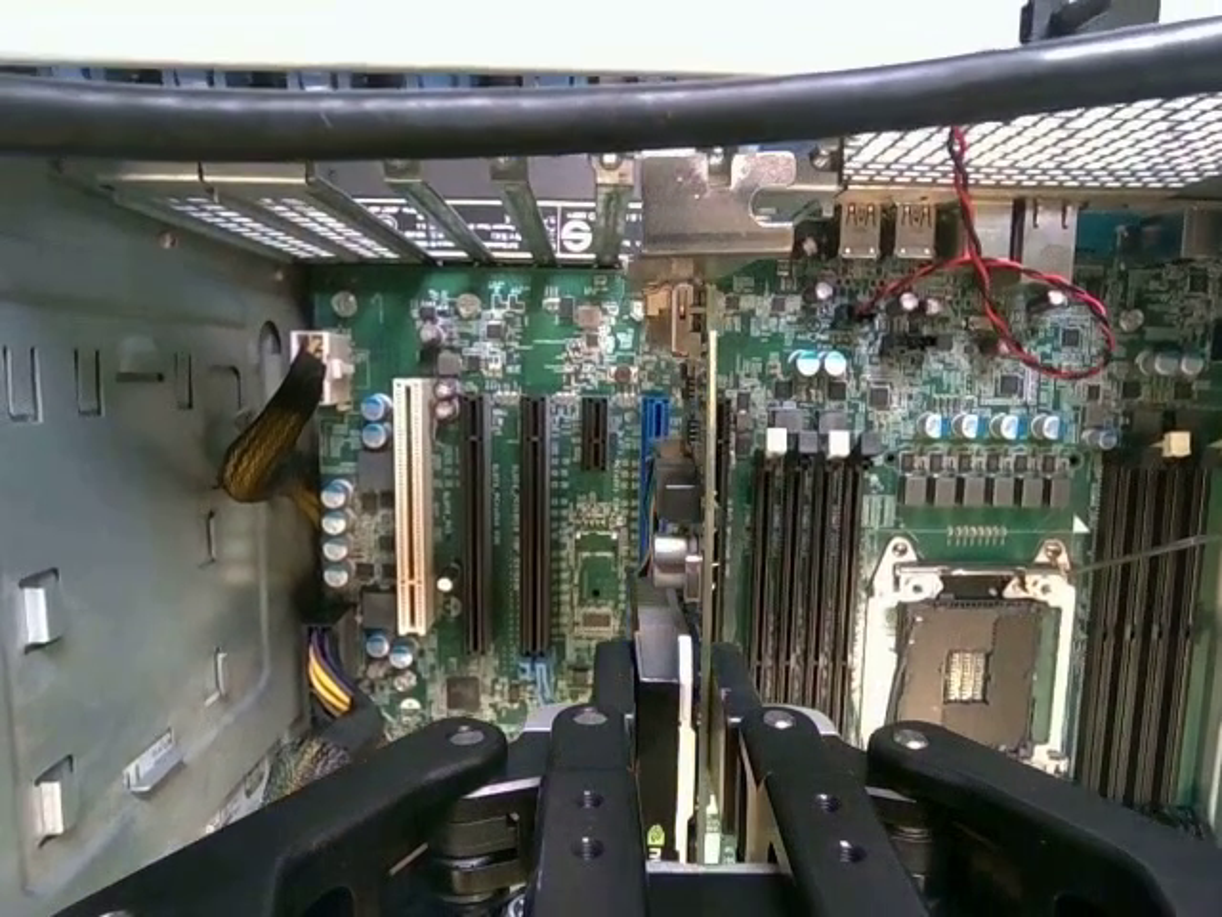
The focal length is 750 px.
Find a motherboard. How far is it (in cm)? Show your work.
Pixel: (919, 488)
Endpoints: (323, 528), (1203, 528)
Span in pixels = 1203 - 323 = 880 px
Real span: about 31.0 cm
Distance from the camera = focal length * real span / span in pixels = 750 * 31.0 / 880 = 26.4 cm
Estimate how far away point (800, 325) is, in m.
0.258
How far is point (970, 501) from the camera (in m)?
0.258
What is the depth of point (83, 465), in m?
0.153
